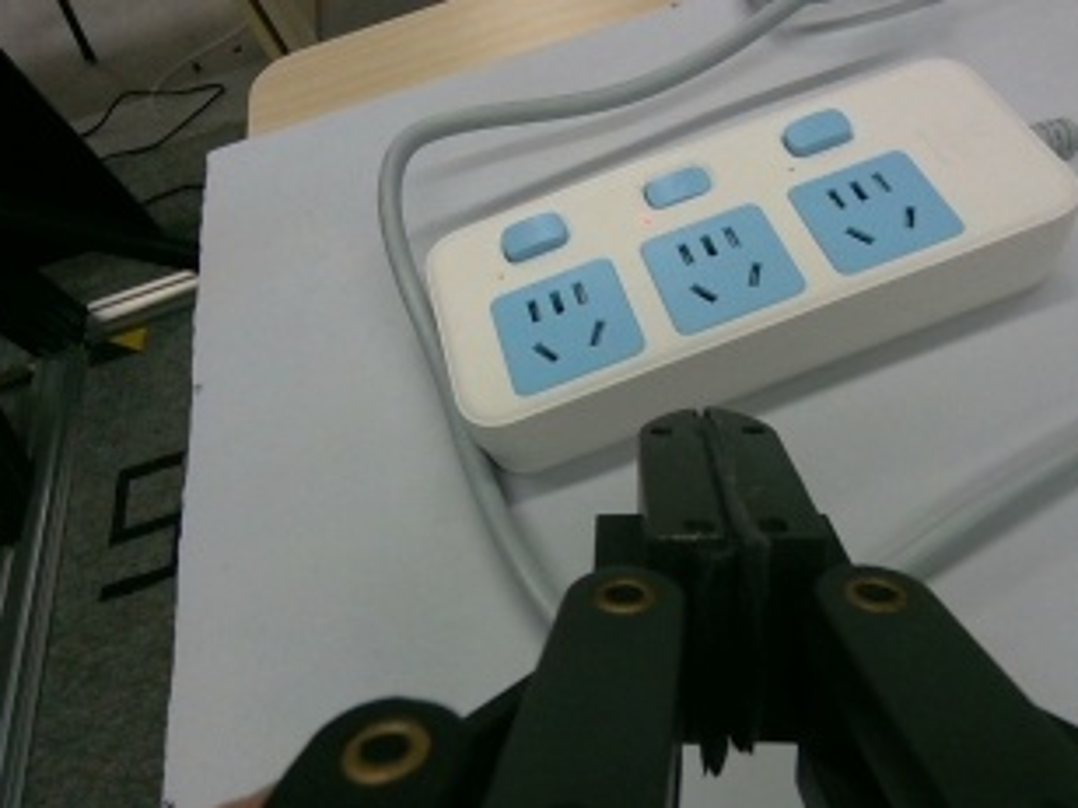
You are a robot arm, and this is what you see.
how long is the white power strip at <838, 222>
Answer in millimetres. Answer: About 164 mm.
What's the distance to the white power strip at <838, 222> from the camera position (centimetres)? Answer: About 19.4 cm.
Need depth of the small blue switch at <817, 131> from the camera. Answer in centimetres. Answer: About 20.9 cm.
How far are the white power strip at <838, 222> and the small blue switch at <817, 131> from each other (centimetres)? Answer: About 3.3 cm.
